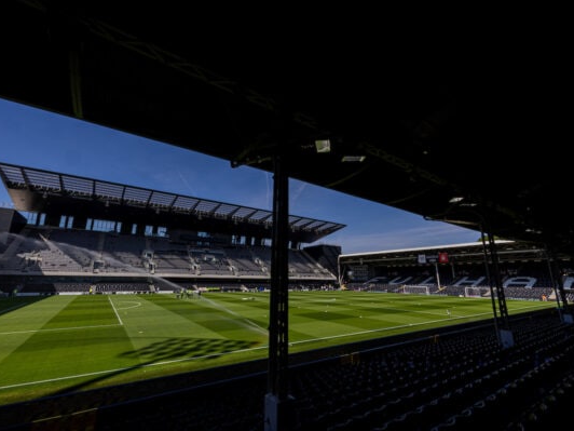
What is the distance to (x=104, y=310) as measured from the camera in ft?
67.1

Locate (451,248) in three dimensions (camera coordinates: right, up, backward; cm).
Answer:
(2879, -590, -4625)

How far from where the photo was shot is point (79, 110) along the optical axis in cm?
373

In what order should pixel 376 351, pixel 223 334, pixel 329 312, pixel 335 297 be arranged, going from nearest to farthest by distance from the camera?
pixel 376 351 < pixel 223 334 < pixel 329 312 < pixel 335 297

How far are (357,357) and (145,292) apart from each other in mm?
40084

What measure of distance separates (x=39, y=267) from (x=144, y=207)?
15.9m

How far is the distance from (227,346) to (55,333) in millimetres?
9319

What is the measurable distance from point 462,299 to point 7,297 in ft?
192

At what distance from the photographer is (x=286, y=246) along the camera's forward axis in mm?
3983

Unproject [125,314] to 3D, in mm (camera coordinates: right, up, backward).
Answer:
(-12013, -7366, -18709)

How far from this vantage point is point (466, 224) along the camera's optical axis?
1249 cm

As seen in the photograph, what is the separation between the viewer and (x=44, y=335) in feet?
40.5

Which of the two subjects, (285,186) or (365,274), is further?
(365,274)

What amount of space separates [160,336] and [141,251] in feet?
134

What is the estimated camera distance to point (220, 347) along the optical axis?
11.1 metres

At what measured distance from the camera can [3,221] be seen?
36203mm

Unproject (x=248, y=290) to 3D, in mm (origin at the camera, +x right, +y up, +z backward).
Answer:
(-7534, -14357, -49368)

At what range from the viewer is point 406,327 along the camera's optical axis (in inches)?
624

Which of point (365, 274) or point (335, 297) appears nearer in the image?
point (335, 297)

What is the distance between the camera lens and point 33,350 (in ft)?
32.9

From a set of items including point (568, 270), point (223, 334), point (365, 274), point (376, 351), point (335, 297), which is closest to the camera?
point (376, 351)

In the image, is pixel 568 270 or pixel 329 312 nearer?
pixel 329 312

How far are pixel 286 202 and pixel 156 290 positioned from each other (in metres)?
44.5
